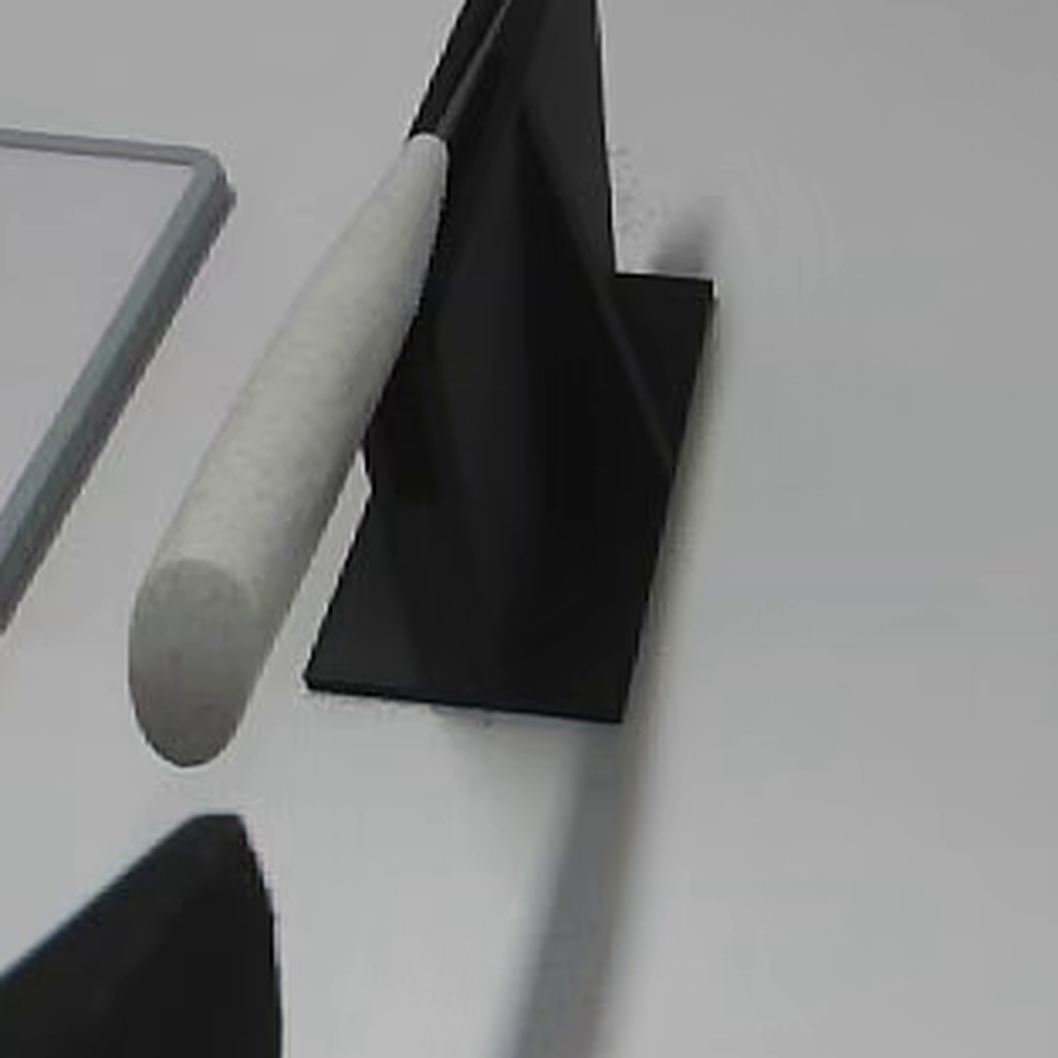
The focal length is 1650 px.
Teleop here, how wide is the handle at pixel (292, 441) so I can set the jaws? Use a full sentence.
From the image, the width of the handle at pixel (292, 441) is estimated at 2.0 centimetres.
